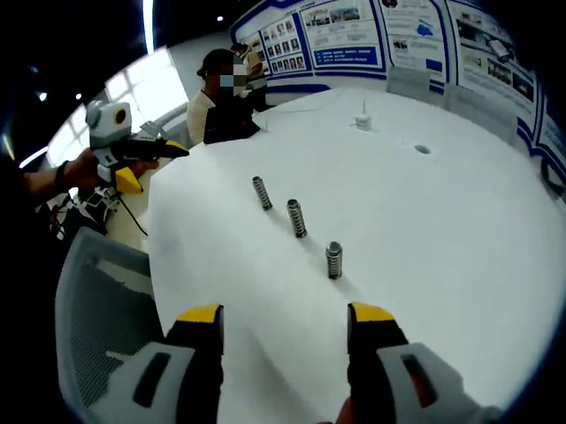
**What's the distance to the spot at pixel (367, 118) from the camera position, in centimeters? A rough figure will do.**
around 39 centimeters

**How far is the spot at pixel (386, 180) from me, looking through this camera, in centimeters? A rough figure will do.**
around 28 centimeters

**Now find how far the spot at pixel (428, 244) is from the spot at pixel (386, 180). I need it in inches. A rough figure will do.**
around 5 inches

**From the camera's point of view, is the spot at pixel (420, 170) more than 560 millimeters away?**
no

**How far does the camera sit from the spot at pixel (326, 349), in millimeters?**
around 145 millimeters

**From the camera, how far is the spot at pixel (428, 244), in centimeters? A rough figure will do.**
around 19 centimeters

